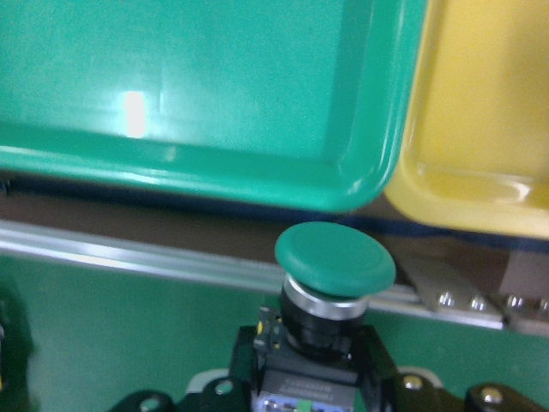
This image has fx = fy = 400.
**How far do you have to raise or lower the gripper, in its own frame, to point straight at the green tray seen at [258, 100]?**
You'd move 4.2 inches up.

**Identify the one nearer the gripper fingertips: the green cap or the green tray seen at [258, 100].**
The green cap, it's closer.

